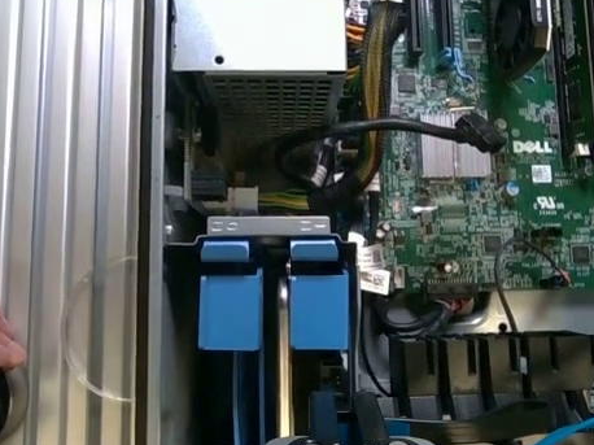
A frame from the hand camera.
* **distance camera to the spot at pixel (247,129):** 0.248 metres
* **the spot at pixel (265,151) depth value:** 0.286 metres
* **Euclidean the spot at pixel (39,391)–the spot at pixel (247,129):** 0.227 metres
